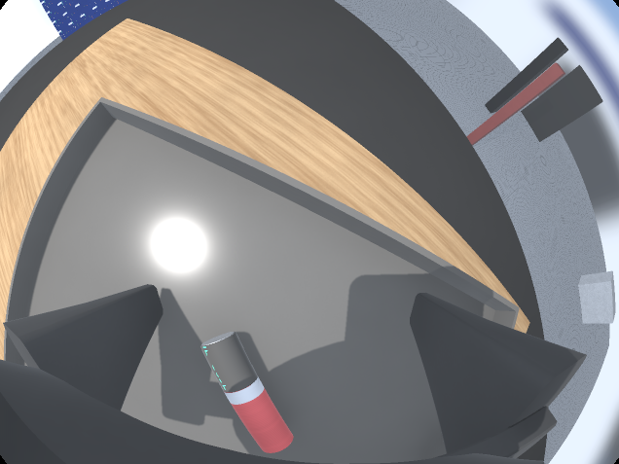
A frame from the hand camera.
Operator: How far away does the tray at (248, 278) sit from the point where this was shot?
a) 6.6 in
b) 3.4 in
Robot: b) 3.4 in
Operator: What's the depth to the battery at (246, 392)?
a) 2.6 in
b) 5.1 in
Robot: a) 2.6 in
Operator: Tell which is farther away: the spot at pixel (546, 187) or the spot at pixel (401, 149).
a) the spot at pixel (401, 149)
b) the spot at pixel (546, 187)
Robot: b) the spot at pixel (546, 187)
